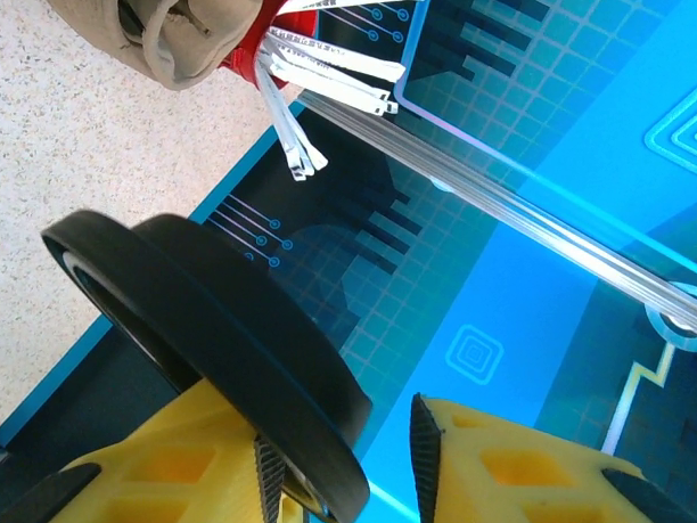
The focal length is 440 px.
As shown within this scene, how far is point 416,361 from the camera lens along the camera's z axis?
0.68m

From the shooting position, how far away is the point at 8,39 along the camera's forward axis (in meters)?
0.30

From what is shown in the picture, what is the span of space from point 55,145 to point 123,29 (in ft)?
0.58

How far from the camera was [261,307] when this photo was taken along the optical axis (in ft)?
0.27

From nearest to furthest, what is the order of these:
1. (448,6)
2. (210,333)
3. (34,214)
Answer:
1. (210,333)
2. (34,214)
3. (448,6)

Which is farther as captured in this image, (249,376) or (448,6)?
(448,6)

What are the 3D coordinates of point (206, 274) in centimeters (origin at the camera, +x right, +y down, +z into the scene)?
(-2.5, 0.2, 7.8)

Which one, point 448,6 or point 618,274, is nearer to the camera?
point 448,6

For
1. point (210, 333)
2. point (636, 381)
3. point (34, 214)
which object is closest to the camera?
point (210, 333)

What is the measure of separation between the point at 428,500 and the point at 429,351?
0.63 meters

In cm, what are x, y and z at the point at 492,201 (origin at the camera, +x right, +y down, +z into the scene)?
(25.1, -10.5, 77.4)

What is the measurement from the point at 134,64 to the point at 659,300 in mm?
815

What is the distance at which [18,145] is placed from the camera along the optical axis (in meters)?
0.35

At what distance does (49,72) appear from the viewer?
0.34 m

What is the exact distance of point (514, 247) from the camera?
30.38 inches

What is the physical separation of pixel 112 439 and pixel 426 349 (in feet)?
1.53

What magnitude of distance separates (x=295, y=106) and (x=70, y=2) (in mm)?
592

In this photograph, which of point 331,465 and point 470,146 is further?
point 470,146

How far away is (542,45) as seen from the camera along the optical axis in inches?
21.19

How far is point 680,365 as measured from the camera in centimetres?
72.0

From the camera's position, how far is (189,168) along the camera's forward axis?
589 mm

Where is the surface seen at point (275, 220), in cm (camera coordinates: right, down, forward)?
(-12.4, -6.9, 74.6)

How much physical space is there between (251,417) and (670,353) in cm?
86.4
